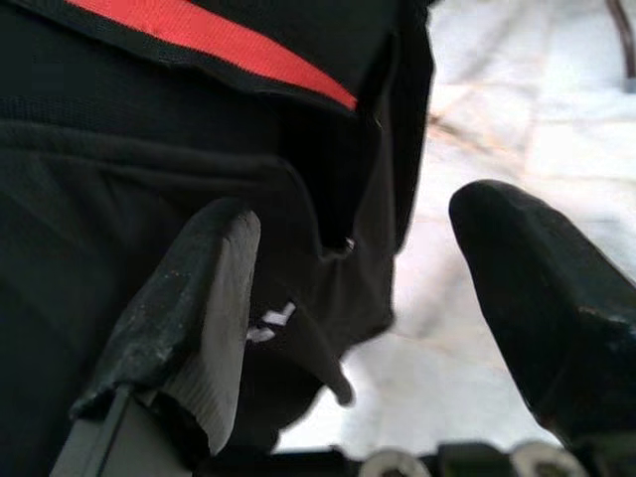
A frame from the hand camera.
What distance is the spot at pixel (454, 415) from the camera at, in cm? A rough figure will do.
70 cm
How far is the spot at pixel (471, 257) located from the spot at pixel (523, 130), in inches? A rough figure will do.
38 in
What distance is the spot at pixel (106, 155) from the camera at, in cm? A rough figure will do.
11 cm
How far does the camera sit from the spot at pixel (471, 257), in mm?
92 mm
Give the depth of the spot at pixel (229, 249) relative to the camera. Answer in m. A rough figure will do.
0.07 m
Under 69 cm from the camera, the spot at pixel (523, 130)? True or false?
false
